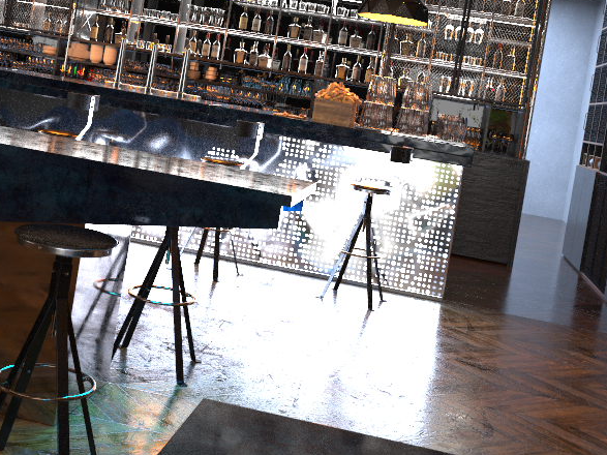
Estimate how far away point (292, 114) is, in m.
7.117
